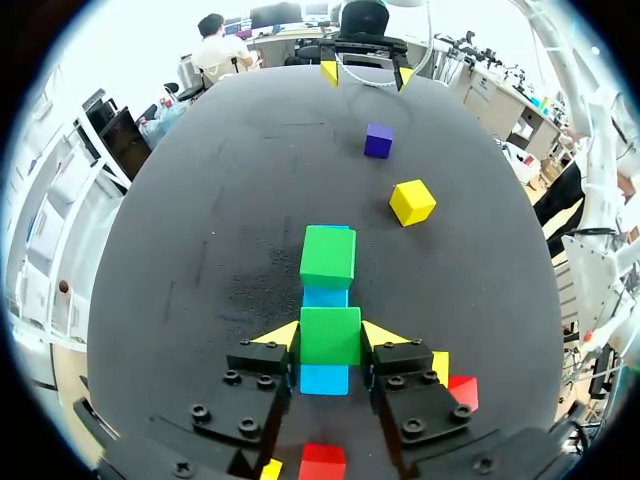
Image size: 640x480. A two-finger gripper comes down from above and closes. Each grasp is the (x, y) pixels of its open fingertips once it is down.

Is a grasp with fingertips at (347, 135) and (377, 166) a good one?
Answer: No

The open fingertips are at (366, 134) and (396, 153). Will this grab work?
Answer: Yes

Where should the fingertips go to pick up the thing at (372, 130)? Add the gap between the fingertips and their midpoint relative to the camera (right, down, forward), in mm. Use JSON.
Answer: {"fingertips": [[356, 142], [396, 149]], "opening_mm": 53, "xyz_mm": [59, -126, 242]}

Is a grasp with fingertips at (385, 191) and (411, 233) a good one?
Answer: Yes

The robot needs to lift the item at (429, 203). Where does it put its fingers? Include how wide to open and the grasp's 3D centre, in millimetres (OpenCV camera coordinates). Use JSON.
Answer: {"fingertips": [[372, 194], [443, 225]], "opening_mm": 80, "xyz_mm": [79, -35, 199]}

